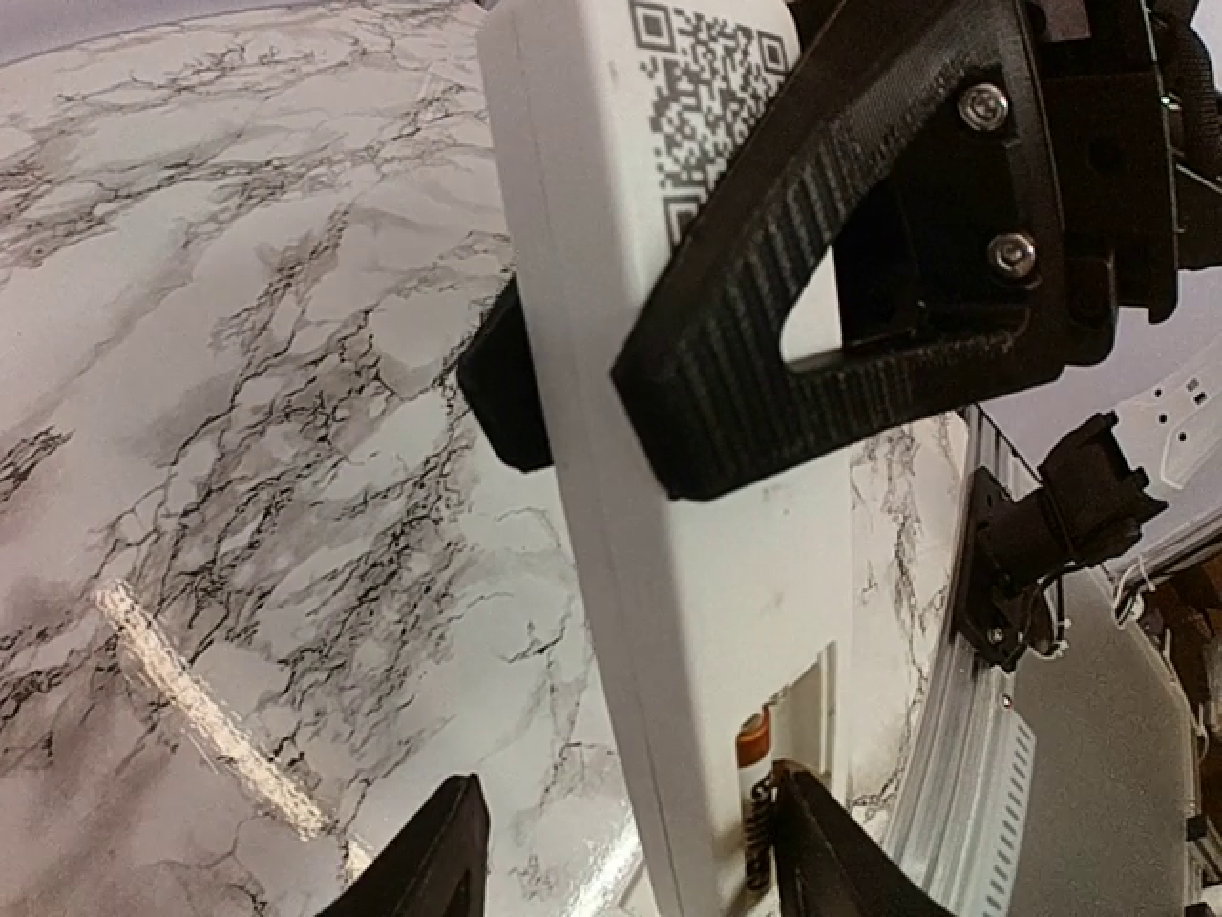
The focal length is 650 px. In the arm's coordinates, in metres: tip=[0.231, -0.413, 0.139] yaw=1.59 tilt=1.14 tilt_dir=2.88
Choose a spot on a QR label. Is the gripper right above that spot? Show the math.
QR label: at (715, 71)
Going straight down, the gripper lands at: (629, 807)
Error right in the picture ~ -0.034 m (measured in the arm's xy plane; from this camera angle, the point appears right of the landing spot)
Error up in the picture ~ 0.052 m
Picture right, in the arm's axes = (cos(yaw), sin(yaw)) = (cos(1.59), sin(1.59)) = (-0.019, 1.000)
Picture up, in the arm's axes = (-sin(yaw), cos(yaw)) = (-1.000, -0.019)
Move = error right * picture right + error up * picture up = -0.034 * (-0.019, 1.000) + 0.052 * (-1.000, -0.019) = (-0.051, -0.035) m
Target = tip + move = (0.231, -0.413) + (-0.051, -0.035) = (0.180, -0.448) m
Distance to move = sqrt((-0.051)**2 + (-0.035)**2) = 0.062 m
Lined up (within 0.02 m)? 0.062 >= 0.02, so no
